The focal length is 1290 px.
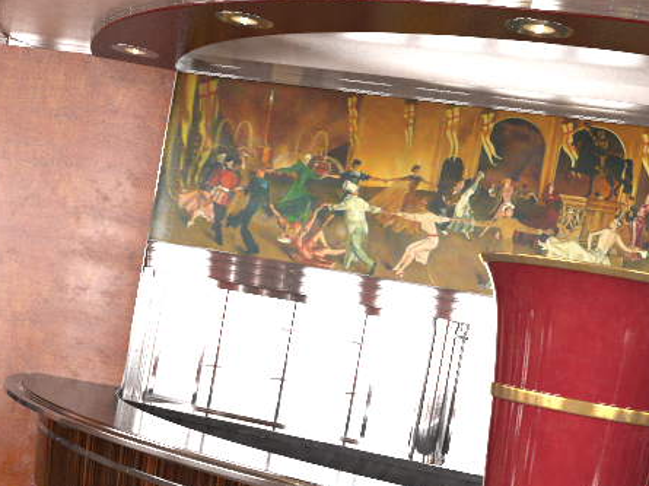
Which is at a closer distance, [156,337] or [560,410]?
[560,410]

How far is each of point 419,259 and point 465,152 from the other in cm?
84

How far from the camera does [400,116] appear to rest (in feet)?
31.6

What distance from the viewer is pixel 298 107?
389 inches

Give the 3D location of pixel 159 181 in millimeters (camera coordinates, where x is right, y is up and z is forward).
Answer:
(-1288, 476, 10110)

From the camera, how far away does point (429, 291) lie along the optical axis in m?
9.40

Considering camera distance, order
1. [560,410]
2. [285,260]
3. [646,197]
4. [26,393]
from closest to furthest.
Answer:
[560,410] < [26,393] < [646,197] < [285,260]

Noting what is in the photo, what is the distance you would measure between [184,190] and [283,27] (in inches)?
98.5

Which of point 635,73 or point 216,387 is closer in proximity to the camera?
point 635,73

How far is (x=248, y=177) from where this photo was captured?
32.6 ft

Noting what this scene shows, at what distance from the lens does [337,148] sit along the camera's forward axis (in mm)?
9755

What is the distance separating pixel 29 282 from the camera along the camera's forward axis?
396 inches

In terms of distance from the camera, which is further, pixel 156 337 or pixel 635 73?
pixel 156 337

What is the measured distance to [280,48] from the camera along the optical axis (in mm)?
9896

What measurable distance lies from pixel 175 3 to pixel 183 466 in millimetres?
2793

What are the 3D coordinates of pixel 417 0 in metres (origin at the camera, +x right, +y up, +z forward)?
(0.48, 1.24, 6.78)

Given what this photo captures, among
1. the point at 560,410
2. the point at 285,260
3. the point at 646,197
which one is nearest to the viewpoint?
the point at 560,410

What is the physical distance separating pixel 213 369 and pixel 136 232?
4.03 ft

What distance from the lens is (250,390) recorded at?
32.7 feet

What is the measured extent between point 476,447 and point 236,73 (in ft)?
11.0

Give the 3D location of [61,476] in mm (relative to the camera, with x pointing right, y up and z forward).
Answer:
(-1664, -1477, 8050)

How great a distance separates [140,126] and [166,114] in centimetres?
22

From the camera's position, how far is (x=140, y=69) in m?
10.1
